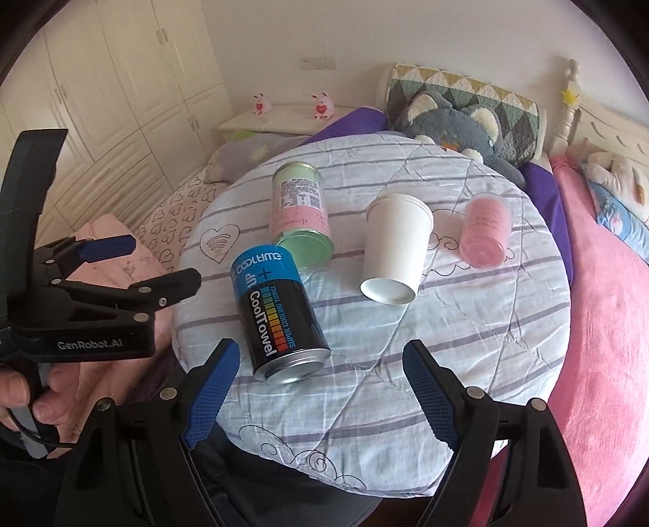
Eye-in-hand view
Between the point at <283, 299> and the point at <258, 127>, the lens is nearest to the point at <283, 299>.
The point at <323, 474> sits 0.163 m from the camera.
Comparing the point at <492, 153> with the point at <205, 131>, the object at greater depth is the point at <205, 131>.
